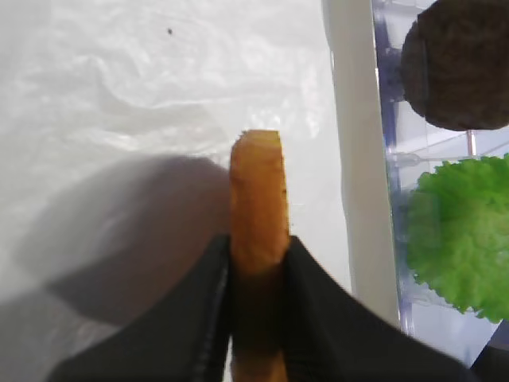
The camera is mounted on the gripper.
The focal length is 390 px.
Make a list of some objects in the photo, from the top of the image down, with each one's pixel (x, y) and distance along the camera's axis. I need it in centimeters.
- clear plastic container: [414, 146]; 31.0 cm
- green lettuce: [458, 213]; 27.4 cm

